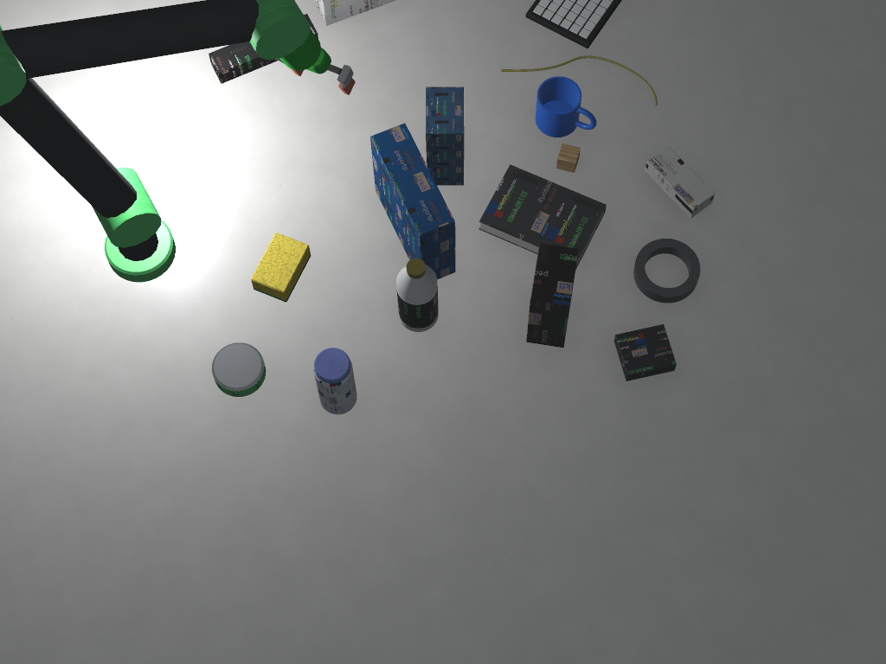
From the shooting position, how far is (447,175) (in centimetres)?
274.7

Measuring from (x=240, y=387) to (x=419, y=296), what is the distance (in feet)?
1.069

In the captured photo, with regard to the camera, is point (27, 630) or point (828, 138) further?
point (828, 138)

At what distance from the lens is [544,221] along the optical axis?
2.718 metres

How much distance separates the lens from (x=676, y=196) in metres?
2.744

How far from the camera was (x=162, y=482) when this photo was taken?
2.568 m

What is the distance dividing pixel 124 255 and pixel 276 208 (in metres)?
0.272

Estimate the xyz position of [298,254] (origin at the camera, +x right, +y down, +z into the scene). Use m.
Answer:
(-0.242, -0.129, 2.687)

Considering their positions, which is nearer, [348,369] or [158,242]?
[348,369]

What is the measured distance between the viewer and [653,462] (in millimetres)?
2573

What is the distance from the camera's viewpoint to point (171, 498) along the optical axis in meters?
2.557

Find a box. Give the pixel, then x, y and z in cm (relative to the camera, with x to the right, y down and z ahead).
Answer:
(645,353), at (32.8, 3.4, 262.0)

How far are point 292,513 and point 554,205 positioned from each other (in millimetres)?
684

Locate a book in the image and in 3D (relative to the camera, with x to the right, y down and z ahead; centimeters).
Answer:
(541, 213), at (16.6, -20.0, 272.4)

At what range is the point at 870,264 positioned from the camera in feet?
8.894

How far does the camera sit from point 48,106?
7.339ft

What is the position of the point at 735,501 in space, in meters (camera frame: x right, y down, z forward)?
(0.462, 0.268, 2.545)

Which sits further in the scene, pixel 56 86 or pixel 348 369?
pixel 56 86

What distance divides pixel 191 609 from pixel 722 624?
815 mm
